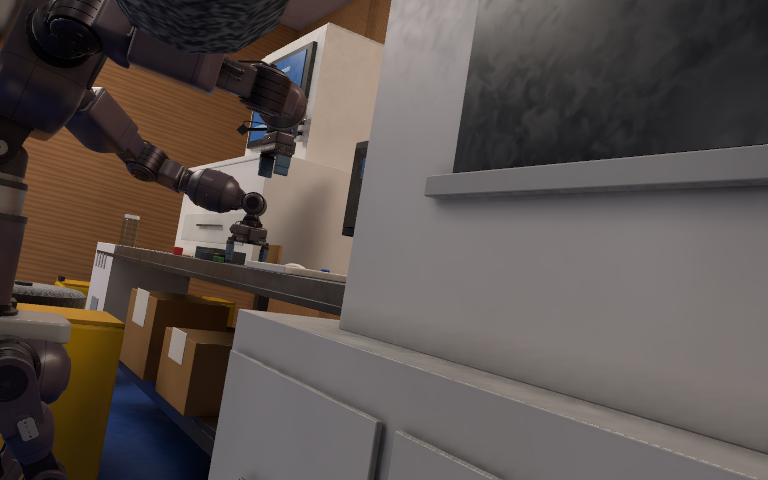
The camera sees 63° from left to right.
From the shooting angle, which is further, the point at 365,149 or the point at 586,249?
the point at 365,149

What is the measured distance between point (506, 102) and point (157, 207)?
195.58 inches

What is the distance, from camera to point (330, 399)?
2.235 feet

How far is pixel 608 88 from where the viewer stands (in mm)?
551

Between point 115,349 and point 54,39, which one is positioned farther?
point 115,349

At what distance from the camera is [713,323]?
1.482 feet

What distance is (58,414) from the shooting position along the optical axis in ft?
6.373

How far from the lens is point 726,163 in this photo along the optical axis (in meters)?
0.448

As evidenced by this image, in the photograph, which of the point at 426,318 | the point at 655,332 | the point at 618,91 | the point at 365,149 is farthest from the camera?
the point at 365,149

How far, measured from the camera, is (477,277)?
66.2 centimetres

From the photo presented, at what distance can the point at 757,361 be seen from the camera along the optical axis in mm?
423

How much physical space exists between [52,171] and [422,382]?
4948 millimetres

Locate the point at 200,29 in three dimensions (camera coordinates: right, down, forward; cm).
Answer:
(-7.5, -8.6, 25.8)

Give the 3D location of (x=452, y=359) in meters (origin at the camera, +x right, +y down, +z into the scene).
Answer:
(0.073, 0.128, 0.673)

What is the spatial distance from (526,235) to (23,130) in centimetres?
118.1

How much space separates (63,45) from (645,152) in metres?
1.166

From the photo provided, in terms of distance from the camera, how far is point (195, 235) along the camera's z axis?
3182mm

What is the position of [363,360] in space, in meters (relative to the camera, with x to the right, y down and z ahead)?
(-0.021, 0.126, 0.659)

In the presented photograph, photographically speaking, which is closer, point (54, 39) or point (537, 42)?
point (537, 42)

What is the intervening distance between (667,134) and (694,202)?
59 millimetres

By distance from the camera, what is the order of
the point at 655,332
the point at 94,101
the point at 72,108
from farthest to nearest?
the point at 94,101, the point at 72,108, the point at 655,332

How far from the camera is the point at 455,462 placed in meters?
0.508

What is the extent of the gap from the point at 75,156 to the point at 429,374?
4979 millimetres
